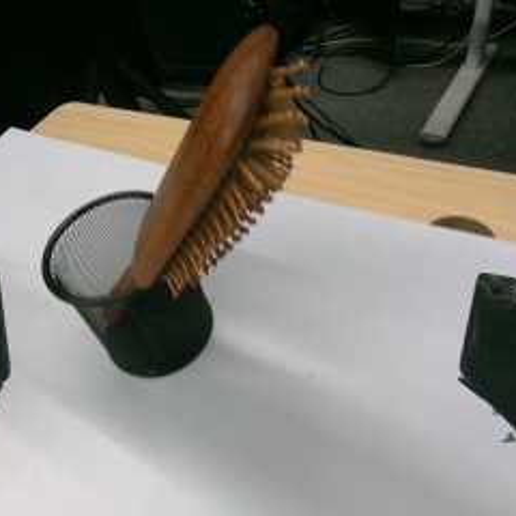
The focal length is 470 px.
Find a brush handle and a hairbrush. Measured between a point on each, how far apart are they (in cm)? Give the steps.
Brush handle: pixel (205, 155), depth ≈ 16.0 cm
Hairbrush: pixel (231, 166), depth ≈ 16.5 cm
Gap across the image ≈ 1.0 cm
Depth gap = 16.5 - 16.0 = 0.5 cm
Straight-line distance = √(gap across the image² + depth gap²) = √(1.0² + 0.5²) = 1.1 cm
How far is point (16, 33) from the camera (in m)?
1.408
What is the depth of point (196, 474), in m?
0.275
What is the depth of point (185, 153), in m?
0.179
